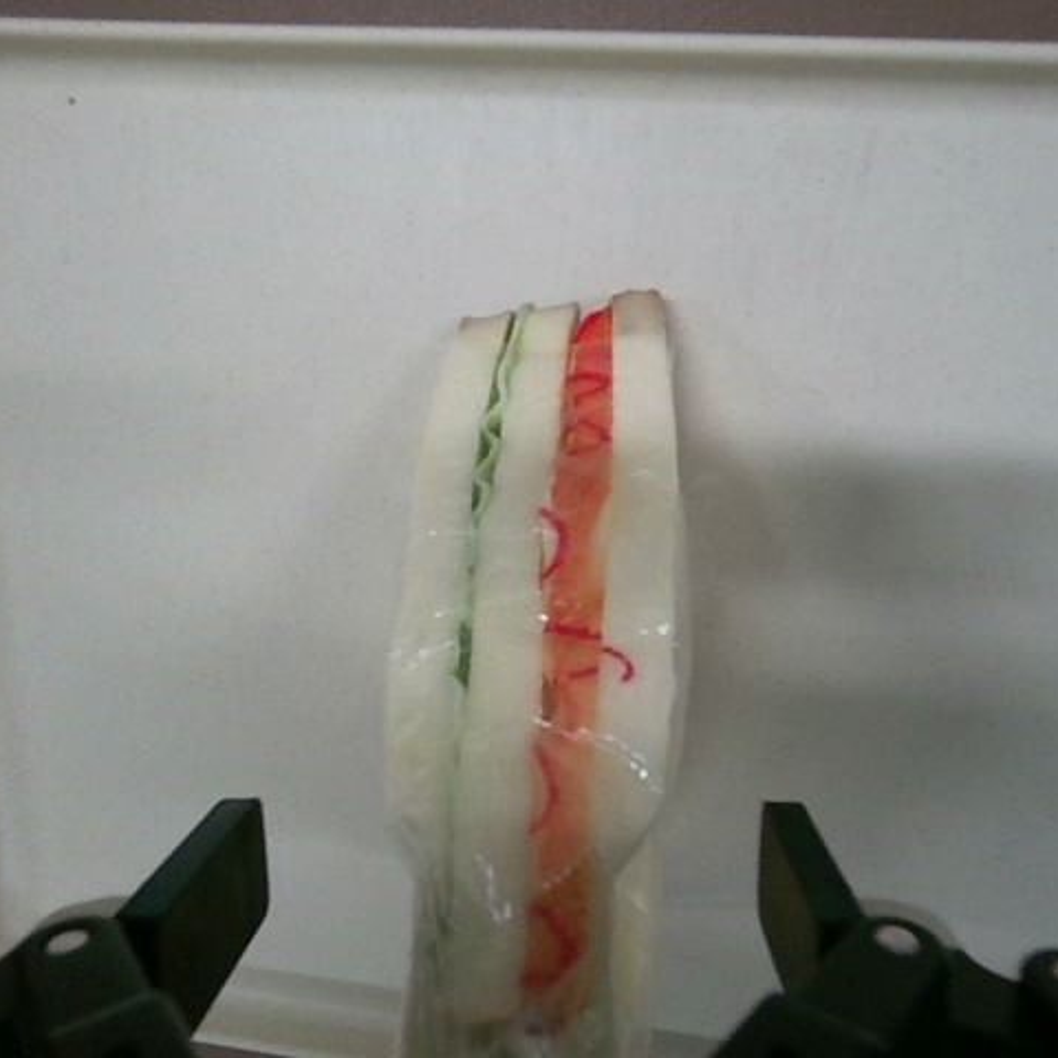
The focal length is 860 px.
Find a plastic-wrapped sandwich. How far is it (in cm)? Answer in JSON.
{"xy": [530, 682], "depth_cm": 14.3}
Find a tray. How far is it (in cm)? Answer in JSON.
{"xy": [966, 276], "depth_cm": 18.0}
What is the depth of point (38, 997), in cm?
9.5
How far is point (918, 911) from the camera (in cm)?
22.0
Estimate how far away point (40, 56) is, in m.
0.193
